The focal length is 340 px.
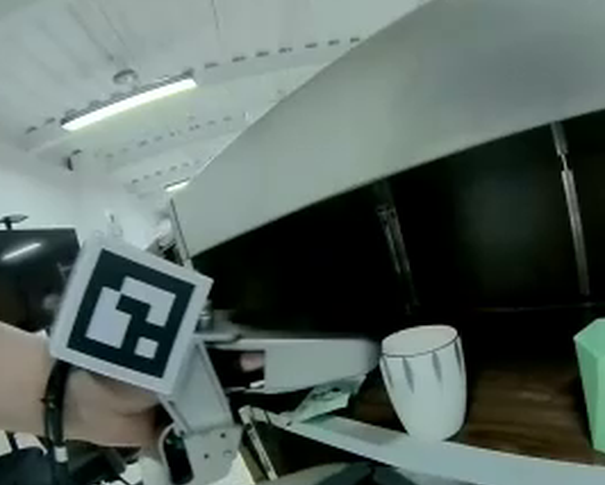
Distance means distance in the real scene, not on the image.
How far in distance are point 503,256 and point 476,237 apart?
0.204ft

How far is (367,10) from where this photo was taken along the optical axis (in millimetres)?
2913

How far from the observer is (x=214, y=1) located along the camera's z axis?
2.44 meters

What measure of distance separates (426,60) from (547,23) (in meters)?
0.06

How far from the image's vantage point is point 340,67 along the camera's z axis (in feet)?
0.65

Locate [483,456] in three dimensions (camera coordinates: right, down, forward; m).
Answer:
(0.143, 0.175, 0.220)

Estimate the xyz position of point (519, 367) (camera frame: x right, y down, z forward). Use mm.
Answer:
(251, 143, 330)

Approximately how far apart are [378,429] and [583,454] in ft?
0.66

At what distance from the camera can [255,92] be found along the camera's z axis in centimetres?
416.4

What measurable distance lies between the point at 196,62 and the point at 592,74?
3.69m

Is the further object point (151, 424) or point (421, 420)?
point (421, 420)

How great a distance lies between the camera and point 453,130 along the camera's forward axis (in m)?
0.15

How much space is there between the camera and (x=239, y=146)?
0.29 metres

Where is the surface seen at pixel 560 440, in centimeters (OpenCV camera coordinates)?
(20.2, 15.6, 19.4)

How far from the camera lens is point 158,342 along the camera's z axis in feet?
0.55

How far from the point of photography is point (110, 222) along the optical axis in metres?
4.39

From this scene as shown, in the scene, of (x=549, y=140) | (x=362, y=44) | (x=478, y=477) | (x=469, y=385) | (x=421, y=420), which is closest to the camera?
(x=362, y=44)

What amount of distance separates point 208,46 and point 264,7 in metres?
0.65

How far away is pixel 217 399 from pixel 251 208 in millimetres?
167

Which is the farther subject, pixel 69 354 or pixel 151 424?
pixel 151 424

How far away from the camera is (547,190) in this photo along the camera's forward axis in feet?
1.55

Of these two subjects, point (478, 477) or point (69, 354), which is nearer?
point (69, 354)

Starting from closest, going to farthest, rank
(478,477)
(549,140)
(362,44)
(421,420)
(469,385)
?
1. (362,44)
2. (478,477)
3. (421,420)
4. (469,385)
5. (549,140)
